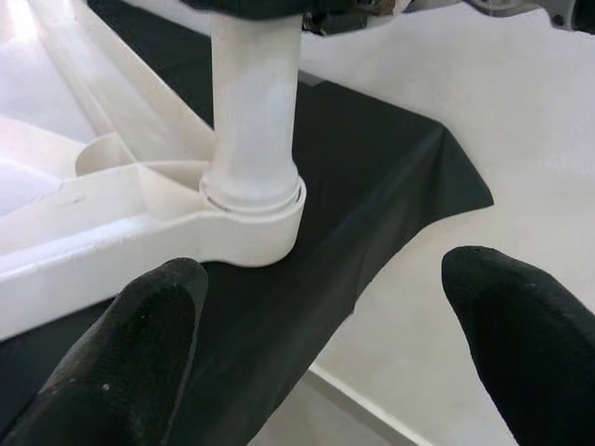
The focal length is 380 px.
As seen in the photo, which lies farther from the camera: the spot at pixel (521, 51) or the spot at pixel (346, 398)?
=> the spot at pixel (346, 398)
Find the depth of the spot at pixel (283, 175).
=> 228 mm
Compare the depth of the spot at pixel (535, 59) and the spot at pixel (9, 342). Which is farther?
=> the spot at pixel (535, 59)
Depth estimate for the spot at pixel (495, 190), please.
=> 408 mm
